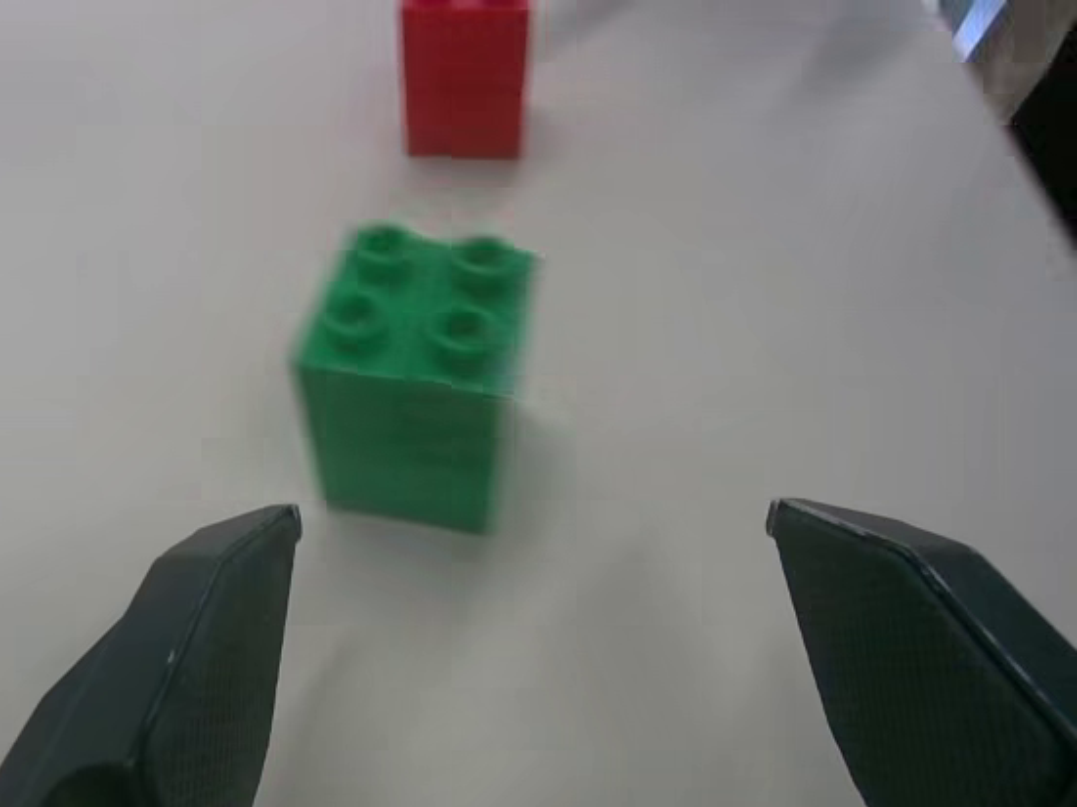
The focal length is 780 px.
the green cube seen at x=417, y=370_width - 3 cm
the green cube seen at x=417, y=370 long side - 4 cm
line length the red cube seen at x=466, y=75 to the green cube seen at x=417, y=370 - 11 cm
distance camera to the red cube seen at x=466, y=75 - 18 cm
